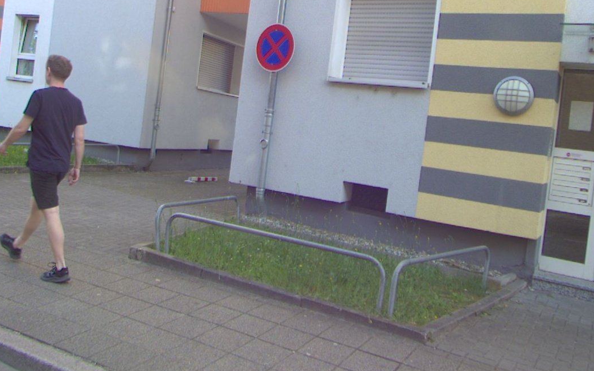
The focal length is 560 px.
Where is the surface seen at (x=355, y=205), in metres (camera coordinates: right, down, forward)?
(0.72, 0.24, 7.08)

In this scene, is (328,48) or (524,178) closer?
(524,178)

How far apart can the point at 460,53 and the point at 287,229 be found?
9.00ft

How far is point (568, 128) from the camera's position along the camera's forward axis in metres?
6.06

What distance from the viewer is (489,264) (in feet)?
20.3

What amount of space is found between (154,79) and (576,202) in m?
8.61

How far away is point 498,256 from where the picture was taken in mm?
6163

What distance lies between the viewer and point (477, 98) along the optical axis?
20.0 ft

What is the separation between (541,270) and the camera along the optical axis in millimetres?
6230

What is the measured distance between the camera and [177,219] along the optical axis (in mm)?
7503

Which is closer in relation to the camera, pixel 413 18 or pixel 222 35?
pixel 413 18

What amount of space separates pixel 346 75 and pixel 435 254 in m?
2.34

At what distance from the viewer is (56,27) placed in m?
12.5

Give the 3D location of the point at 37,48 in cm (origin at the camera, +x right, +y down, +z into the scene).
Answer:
(-607, -309, 1276)

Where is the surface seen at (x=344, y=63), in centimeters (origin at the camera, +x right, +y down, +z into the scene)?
(61, -151, 711)

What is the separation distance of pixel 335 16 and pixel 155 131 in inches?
249

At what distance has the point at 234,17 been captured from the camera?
1289 cm

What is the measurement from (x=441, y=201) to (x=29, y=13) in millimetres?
11076

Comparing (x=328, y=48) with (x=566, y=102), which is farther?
(x=328, y=48)

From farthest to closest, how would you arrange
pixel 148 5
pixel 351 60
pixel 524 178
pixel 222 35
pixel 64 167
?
pixel 222 35, pixel 148 5, pixel 351 60, pixel 524 178, pixel 64 167

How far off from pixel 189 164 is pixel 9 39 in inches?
205

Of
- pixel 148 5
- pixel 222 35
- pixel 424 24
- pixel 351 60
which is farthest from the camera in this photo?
pixel 222 35

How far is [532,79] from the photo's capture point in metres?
5.79
